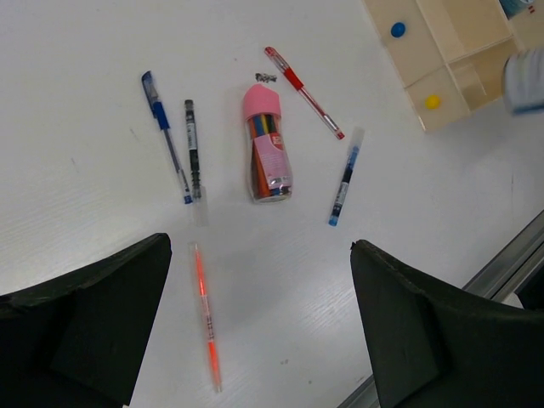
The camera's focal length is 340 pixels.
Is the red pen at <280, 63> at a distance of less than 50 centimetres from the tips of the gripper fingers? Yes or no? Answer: yes
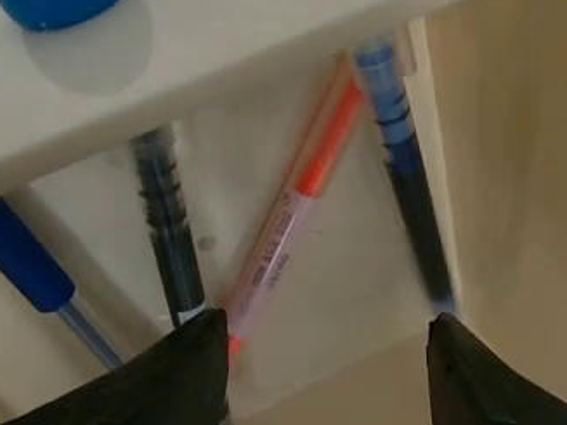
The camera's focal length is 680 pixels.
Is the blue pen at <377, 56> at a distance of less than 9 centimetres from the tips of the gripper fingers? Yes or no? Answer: yes
